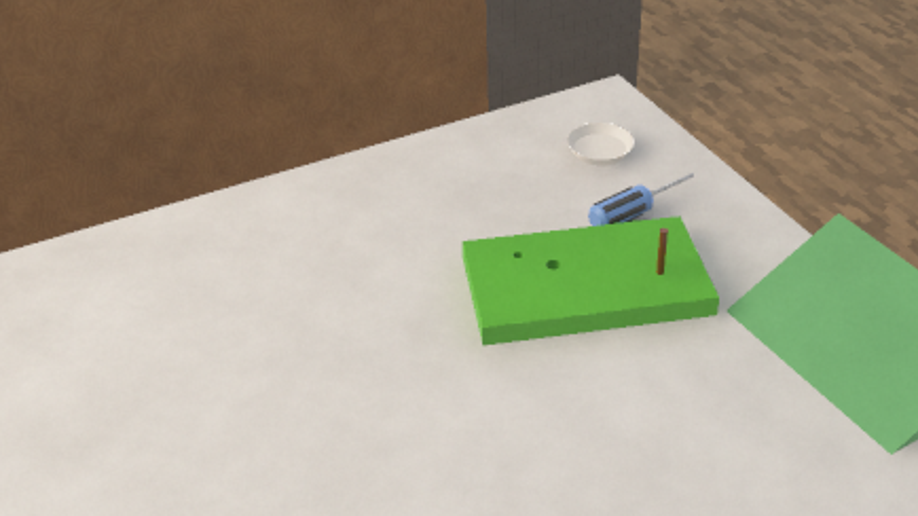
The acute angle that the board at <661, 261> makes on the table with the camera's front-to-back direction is 84°.
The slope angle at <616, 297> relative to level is 0°.
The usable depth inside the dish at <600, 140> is 0.3 in.
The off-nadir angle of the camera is 51°.
